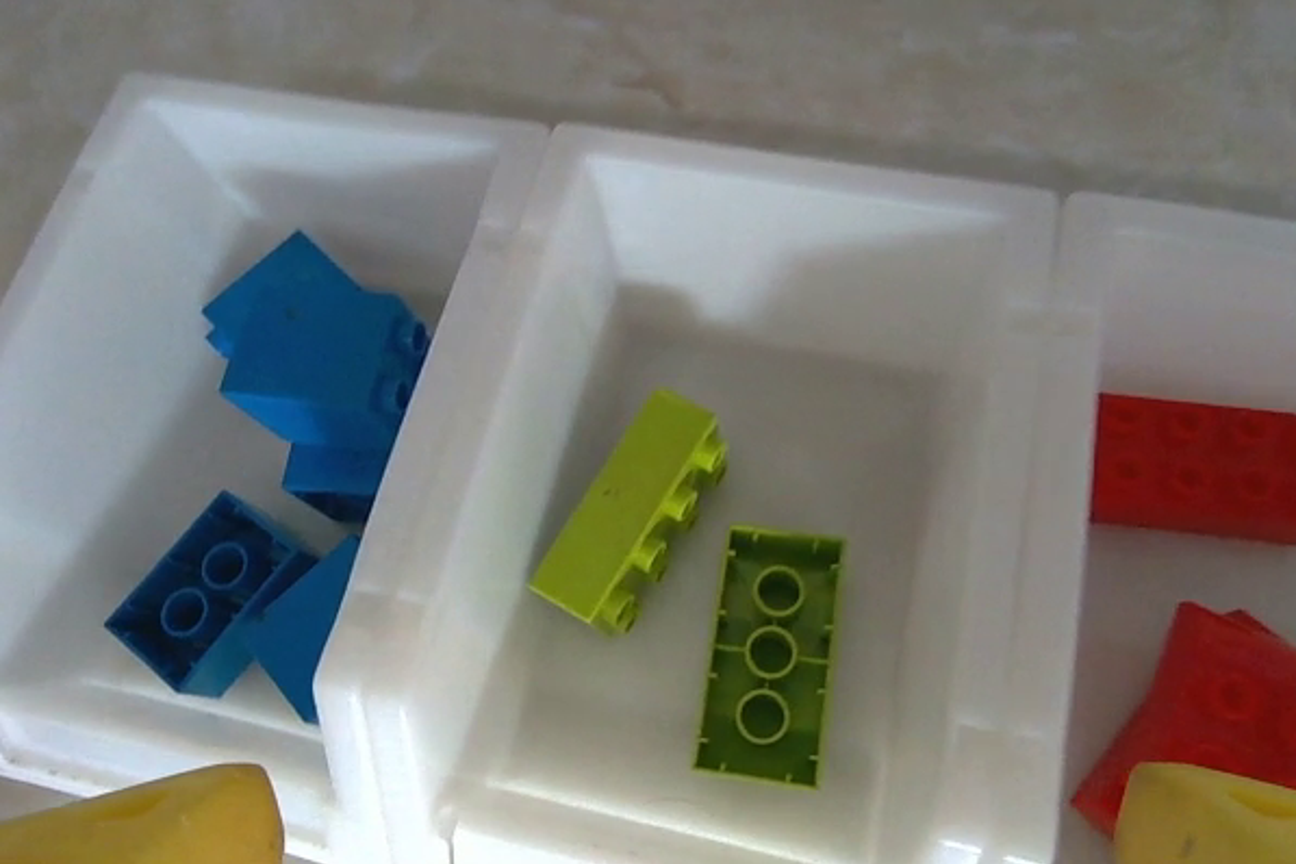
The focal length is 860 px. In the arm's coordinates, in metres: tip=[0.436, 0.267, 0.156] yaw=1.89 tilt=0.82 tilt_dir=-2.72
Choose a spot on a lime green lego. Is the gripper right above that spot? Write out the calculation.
Lime green lego: pixel (611, 548)
Going straight down, the gripper lands at: (750, 812)
Gap right in the image: about -0.033 m
Gap up in the image: about 0.063 m
Image right, in the arm's axes = (cos(yaw), sin(yaw)) = (cos(1.89), sin(1.89)) = (-0.314, 0.949)
Image up, in the arm's axes = (-sin(yaw), cos(yaw)) = (-0.949, -0.314)
Move = gap right * image right + gap up * image up = -0.033 * (-0.314, 0.949) + 0.063 * (-0.949, -0.314) = (-0.049, -0.051) m
Goal = tip + move = (0.436, 0.267) + (-0.049, -0.051) = (0.387, 0.216) m
Length of the move = sqrt((-0.049)^2 + (-0.051)^2) = 0.071 m
Lined up (within 0.02 m)? 0.071 >= 0.02, so no
